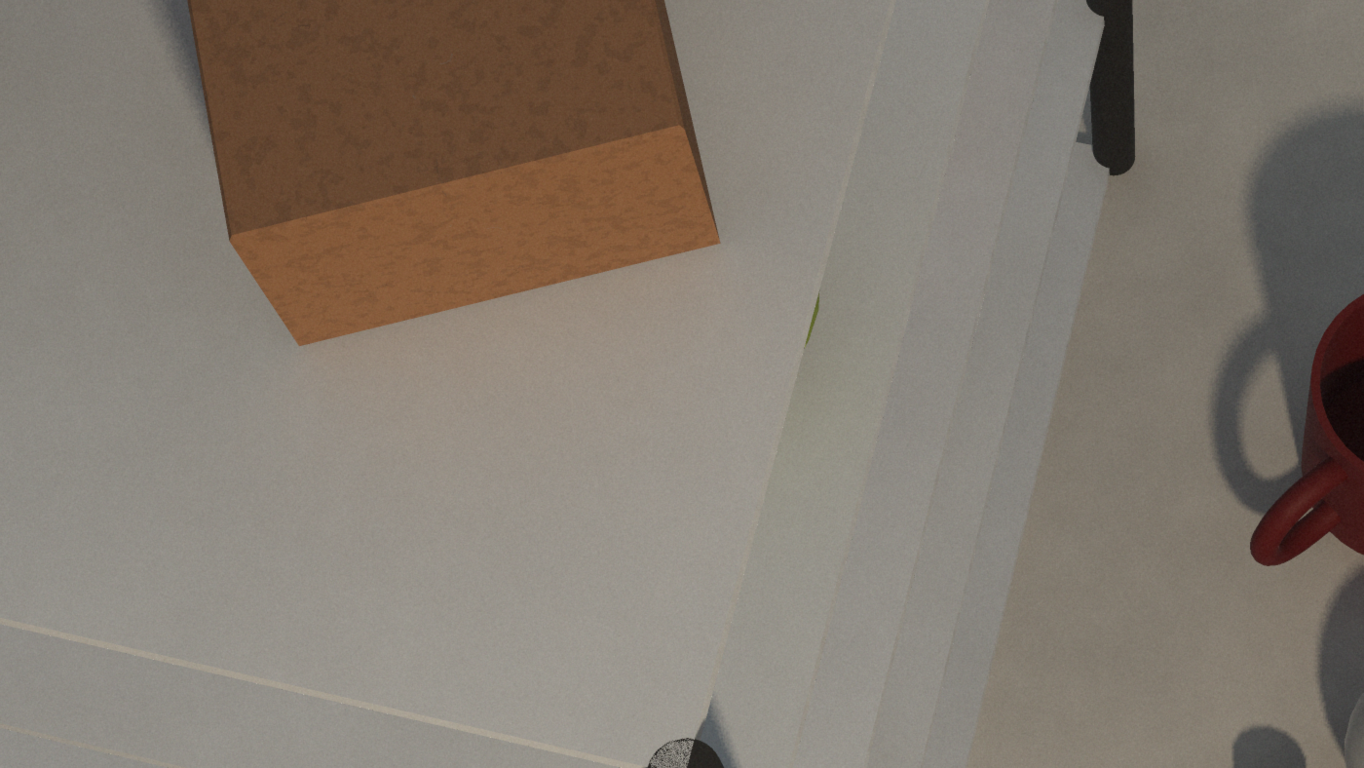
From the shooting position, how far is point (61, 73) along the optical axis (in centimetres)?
78.1

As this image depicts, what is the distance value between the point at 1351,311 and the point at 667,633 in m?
0.53

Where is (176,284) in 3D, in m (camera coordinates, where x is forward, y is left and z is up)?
(0.760, 0.110, 0.022)

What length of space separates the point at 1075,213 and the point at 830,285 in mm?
433

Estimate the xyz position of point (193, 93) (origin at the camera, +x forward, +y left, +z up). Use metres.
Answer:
(0.776, 0.108, 0.065)

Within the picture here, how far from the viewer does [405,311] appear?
2.445 ft

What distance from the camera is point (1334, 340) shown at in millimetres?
1193

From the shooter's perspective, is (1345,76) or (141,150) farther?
(1345,76)

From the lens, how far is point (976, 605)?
125.2cm

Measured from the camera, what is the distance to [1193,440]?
1270 mm

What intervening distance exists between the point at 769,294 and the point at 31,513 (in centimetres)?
16.4

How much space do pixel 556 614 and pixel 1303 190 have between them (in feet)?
2.10

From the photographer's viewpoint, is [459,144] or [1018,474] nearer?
[459,144]

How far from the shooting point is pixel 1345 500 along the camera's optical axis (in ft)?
3.96

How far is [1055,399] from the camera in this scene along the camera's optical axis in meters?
1.28

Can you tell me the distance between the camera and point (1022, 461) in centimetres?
126.8

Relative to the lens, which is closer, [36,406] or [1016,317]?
[36,406]

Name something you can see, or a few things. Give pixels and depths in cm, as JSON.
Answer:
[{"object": "mug", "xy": [1325, 452], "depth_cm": 118.8}]
